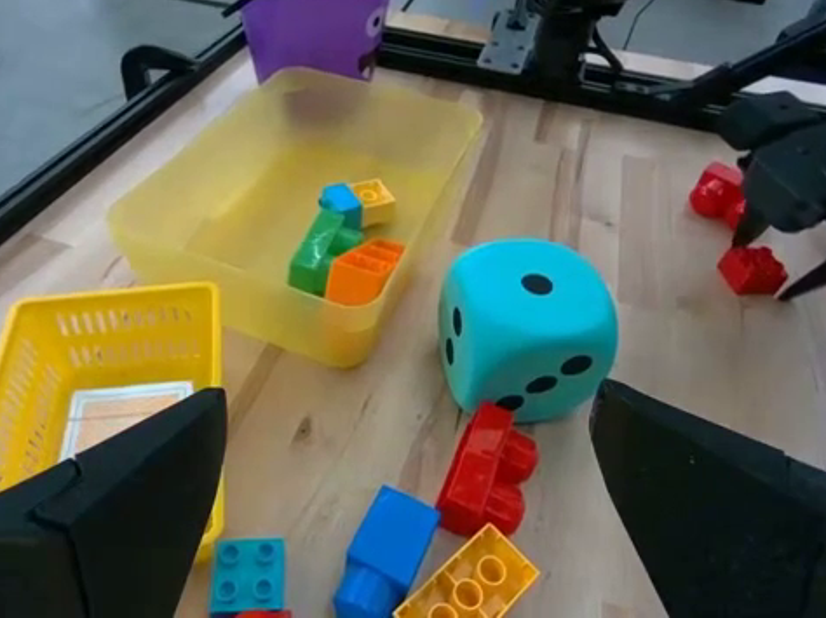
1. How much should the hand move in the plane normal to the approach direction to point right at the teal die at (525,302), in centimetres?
right by 7.6 cm, down by 4.1 cm
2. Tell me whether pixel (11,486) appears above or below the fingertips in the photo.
below
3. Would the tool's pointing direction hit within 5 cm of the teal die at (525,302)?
nope
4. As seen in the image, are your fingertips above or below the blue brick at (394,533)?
above
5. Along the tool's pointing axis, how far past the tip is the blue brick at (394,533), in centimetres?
11.1 cm
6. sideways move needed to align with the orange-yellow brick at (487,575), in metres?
right by 0.050 m
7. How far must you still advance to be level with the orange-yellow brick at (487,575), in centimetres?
11.0 cm
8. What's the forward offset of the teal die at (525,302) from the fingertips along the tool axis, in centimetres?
18.3 cm
